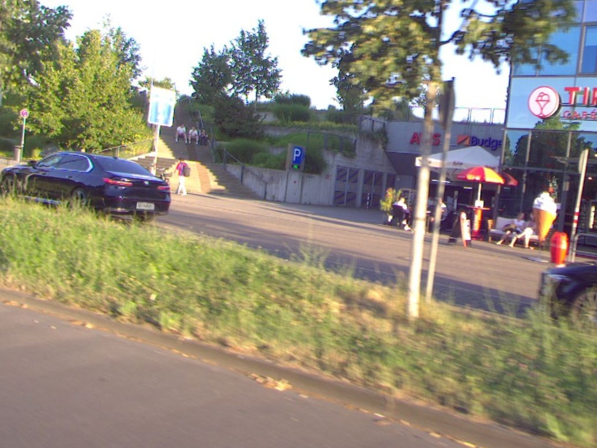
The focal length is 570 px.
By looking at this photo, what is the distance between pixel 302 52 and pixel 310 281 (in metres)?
2.97

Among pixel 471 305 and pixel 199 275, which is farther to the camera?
pixel 471 305

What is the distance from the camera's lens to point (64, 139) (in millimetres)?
37333

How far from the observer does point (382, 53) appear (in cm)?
626

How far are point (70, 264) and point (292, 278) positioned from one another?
8.66 ft

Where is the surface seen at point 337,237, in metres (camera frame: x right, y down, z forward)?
(1.14, 0.36, 16.36)

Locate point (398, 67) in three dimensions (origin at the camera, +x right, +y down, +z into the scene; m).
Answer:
(1.06, -1.60, 5.90)

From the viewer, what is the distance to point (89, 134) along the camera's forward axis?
34254mm

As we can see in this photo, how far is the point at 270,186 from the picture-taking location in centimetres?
3099

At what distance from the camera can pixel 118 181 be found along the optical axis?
1402cm

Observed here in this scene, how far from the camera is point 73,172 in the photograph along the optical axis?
48.3 ft

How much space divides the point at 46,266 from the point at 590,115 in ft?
52.2

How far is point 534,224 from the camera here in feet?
57.9

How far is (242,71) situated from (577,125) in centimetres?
2863

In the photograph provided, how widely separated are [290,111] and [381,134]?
6.51 metres

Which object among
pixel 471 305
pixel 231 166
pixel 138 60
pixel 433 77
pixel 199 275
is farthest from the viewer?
pixel 138 60

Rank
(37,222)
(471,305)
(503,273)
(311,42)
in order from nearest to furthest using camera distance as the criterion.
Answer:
(311,42) → (471,305) → (37,222) → (503,273)

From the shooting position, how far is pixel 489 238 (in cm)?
1817

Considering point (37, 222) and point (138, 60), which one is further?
point (138, 60)

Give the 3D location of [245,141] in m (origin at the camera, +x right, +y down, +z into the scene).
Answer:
(-2.90, -4.58, 33.64)

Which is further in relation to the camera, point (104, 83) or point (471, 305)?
point (104, 83)

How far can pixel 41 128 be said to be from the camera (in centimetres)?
3357

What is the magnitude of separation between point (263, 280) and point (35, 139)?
3708 centimetres
